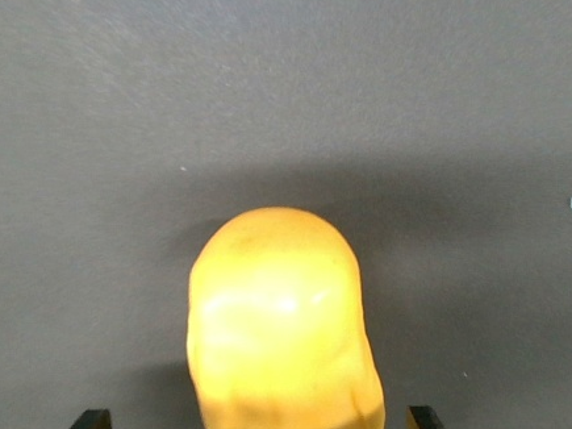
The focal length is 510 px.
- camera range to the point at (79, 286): 17.6 centimetres
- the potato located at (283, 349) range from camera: 13.7 centimetres
